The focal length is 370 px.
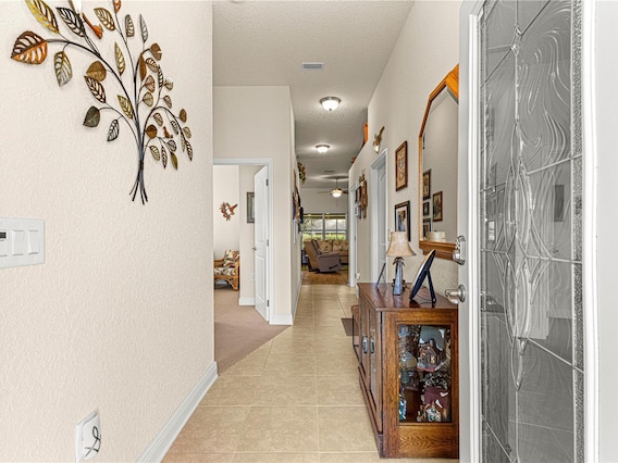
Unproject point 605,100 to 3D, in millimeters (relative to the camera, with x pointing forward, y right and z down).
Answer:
(567, 461, -204)

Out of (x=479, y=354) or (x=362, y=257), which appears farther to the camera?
(x=362, y=257)

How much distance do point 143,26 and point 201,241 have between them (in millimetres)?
1254

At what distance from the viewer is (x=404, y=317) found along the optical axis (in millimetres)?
1728

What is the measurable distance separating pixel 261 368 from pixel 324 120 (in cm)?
398

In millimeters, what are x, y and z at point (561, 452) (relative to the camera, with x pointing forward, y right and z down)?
(736, 511, 447)

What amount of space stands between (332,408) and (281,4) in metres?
2.81

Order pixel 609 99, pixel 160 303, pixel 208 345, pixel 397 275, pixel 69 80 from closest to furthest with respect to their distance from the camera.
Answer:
pixel 609 99
pixel 69 80
pixel 160 303
pixel 397 275
pixel 208 345

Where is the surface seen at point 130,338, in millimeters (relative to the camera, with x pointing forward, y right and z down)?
(1442, -706, 423)

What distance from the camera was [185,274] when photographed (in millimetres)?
2084

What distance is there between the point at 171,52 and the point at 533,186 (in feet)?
5.98

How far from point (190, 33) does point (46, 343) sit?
1895mm

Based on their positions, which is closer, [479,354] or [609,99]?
[609,99]

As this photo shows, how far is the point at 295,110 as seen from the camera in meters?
5.15

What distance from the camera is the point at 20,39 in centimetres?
92

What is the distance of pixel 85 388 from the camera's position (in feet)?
3.84

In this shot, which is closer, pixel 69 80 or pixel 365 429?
pixel 69 80

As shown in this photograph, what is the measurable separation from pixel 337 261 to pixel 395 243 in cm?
765

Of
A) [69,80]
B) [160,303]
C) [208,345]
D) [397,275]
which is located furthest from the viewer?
[208,345]

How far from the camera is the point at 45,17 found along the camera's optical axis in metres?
1.00

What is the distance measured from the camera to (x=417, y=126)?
8.47ft

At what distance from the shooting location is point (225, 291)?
6.57 metres

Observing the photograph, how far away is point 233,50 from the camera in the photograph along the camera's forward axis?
11.0 ft
